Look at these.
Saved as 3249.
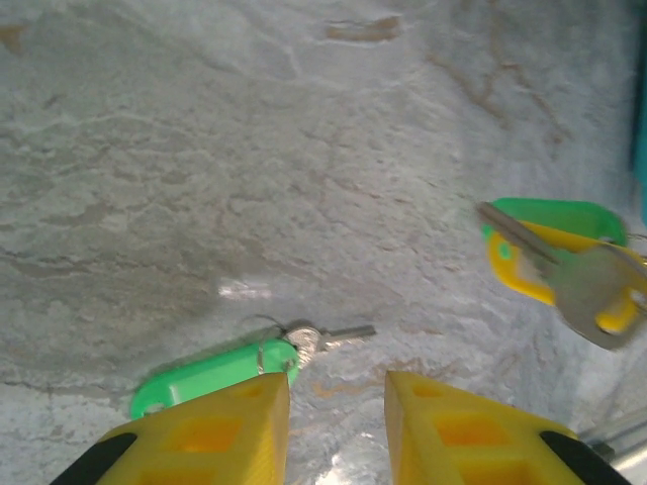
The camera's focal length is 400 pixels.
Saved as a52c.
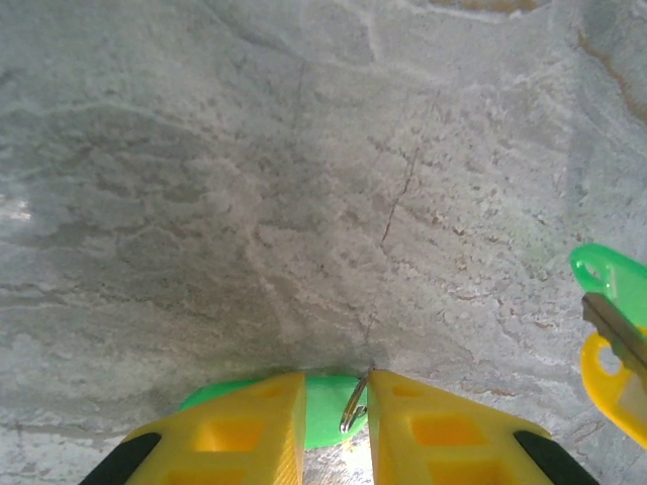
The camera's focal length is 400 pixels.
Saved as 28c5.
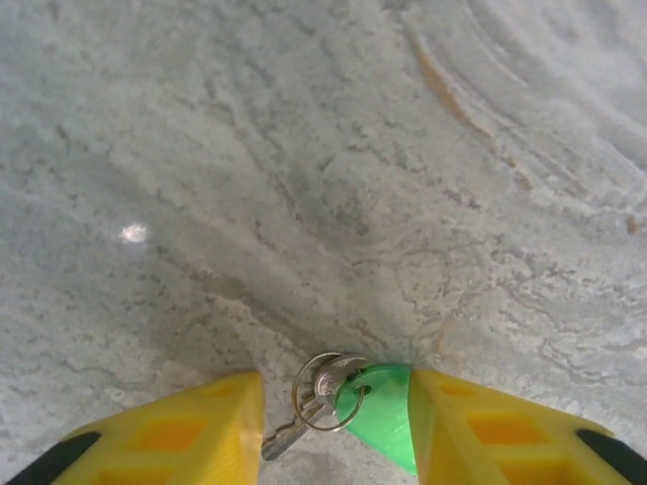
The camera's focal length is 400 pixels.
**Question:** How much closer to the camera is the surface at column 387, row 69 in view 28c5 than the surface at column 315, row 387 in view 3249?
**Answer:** 7.0 centimetres

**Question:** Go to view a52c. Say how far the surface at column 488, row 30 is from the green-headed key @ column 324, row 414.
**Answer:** 9.1 centimetres

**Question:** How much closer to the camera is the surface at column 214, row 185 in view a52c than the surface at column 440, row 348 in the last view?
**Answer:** 2.9 centimetres

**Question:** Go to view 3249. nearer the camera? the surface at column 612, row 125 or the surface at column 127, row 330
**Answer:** the surface at column 127, row 330

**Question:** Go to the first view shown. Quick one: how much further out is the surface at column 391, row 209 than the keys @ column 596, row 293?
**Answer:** 3.6 centimetres

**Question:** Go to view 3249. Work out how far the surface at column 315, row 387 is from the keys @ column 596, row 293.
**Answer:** 9.1 centimetres

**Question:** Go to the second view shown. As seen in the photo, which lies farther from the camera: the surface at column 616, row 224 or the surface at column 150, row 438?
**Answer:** the surface at column 616, row 224

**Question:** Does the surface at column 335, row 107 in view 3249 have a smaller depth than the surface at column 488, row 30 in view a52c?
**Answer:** nope

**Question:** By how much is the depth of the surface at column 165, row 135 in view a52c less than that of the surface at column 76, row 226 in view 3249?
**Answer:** 2.4 centimetres

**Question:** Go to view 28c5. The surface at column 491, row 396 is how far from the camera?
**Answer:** 7.4 centimetres

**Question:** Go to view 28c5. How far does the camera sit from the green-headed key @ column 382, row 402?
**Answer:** 9.9 centimetres

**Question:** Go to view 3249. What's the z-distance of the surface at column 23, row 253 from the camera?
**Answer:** 8.2 centimetres

